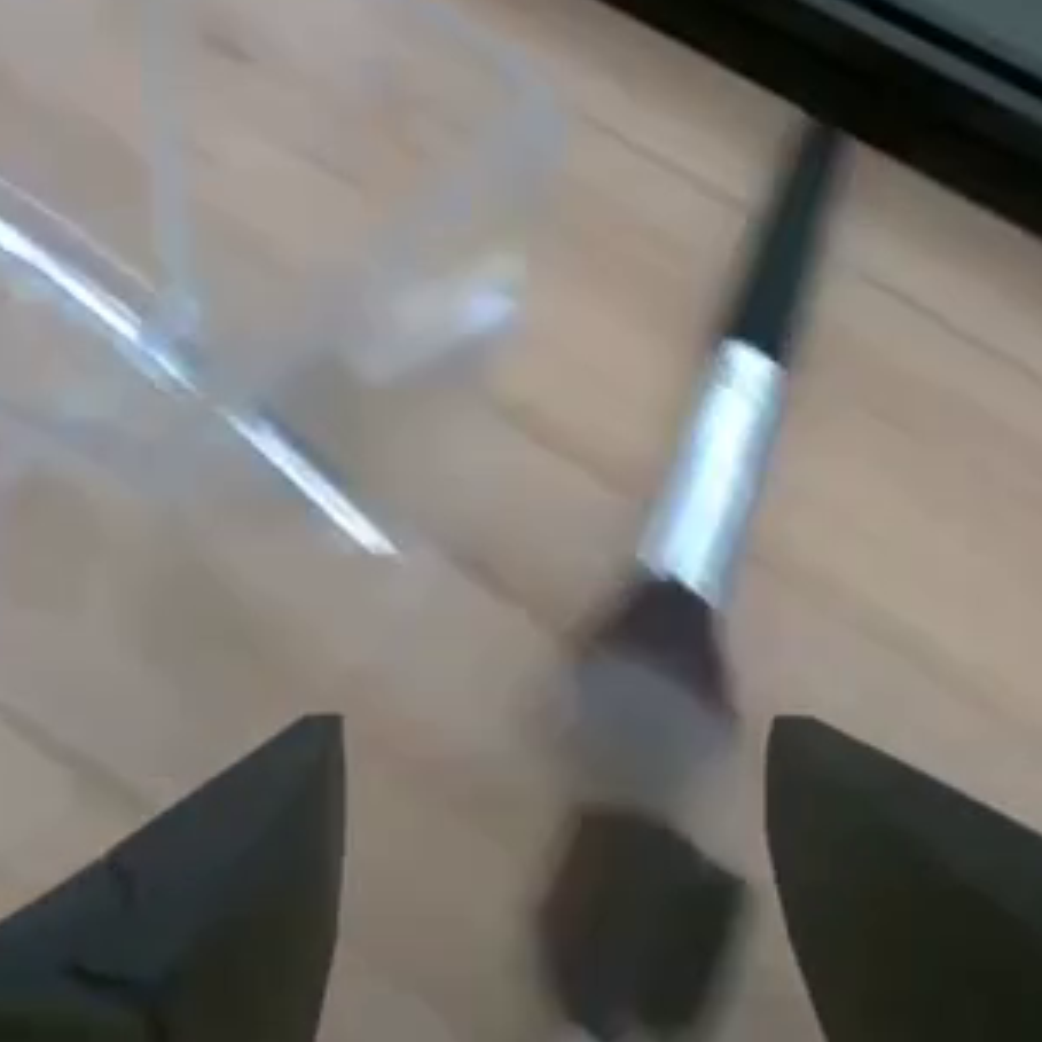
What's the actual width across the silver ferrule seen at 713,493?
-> 1.5 cm.
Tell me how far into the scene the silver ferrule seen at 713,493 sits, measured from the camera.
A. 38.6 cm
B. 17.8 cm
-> B.
